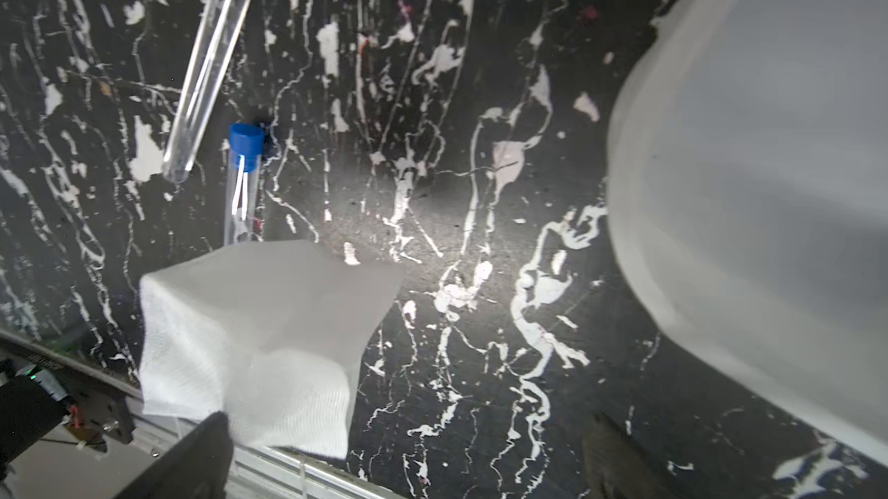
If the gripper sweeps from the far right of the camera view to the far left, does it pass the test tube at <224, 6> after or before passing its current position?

After

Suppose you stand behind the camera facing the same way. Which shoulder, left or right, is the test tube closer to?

Left

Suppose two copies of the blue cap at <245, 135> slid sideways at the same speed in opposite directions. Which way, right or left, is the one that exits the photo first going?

Left

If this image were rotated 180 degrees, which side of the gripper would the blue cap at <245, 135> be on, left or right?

Right

